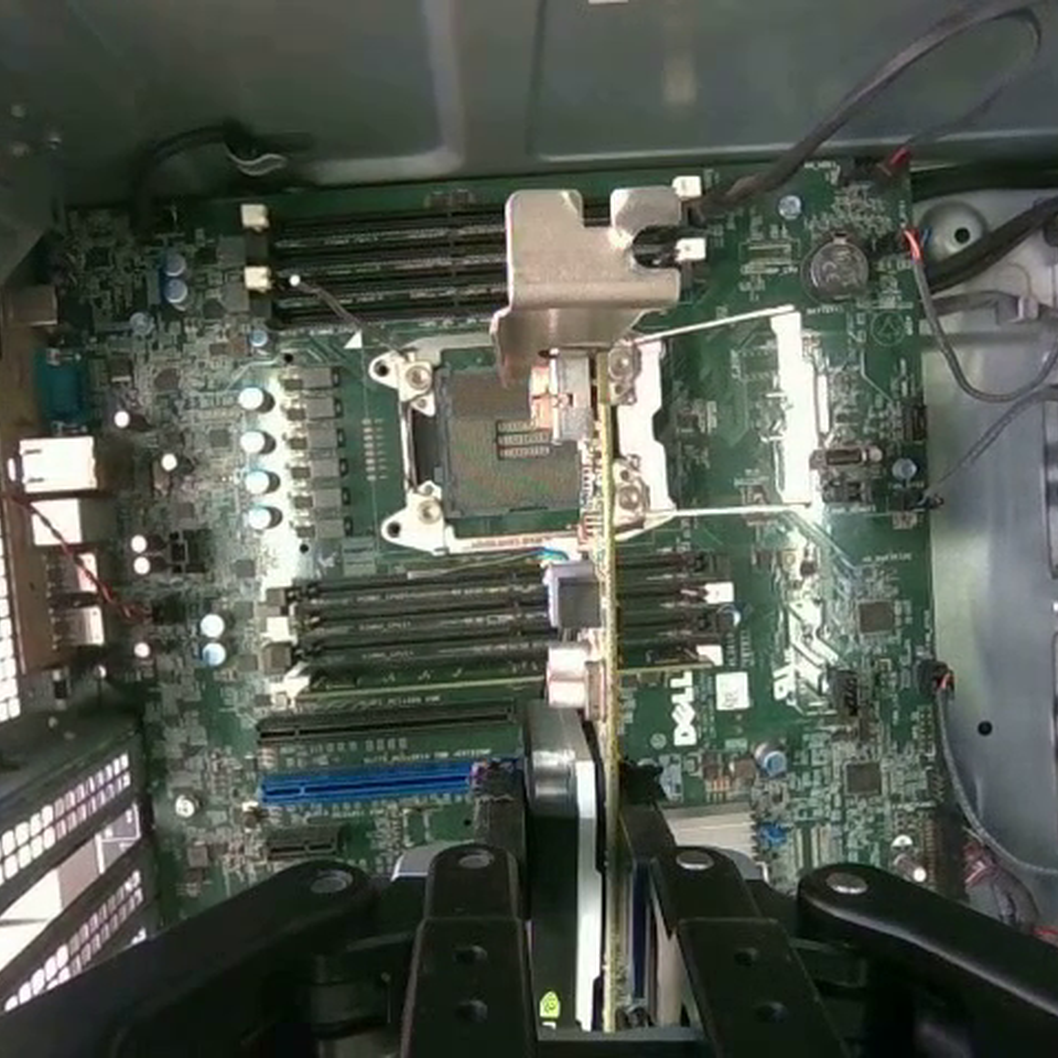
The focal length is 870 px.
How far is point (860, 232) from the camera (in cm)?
30.3
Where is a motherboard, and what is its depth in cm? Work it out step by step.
Pixel: (338, 541)
Opposite edges: (51, 563), (923, 519)
Span in pixels = √((923 − 51)² + (563 − 519)²) = 873 px
True span ≈ 30.0 cm
Depth = focal length × true span ÷ span in pixels = 870 × 30.0 ÷ 873 = 29.9 cm
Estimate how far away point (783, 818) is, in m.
0.311
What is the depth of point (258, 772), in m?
0.307
